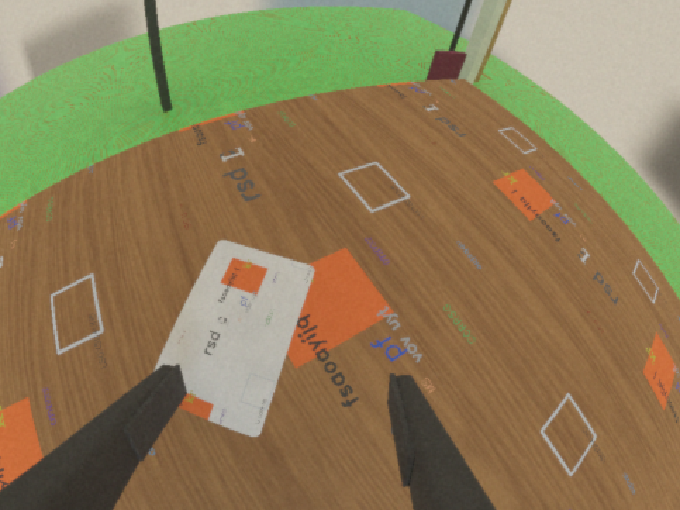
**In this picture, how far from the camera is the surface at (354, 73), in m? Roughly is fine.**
2.33m.

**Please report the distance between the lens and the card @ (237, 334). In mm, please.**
133mm.

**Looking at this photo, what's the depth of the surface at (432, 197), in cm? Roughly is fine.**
20cm.

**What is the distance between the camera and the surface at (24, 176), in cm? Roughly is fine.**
131cm.

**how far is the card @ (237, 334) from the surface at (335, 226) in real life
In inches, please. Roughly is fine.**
3in.

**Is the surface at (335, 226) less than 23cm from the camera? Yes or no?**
Yes.

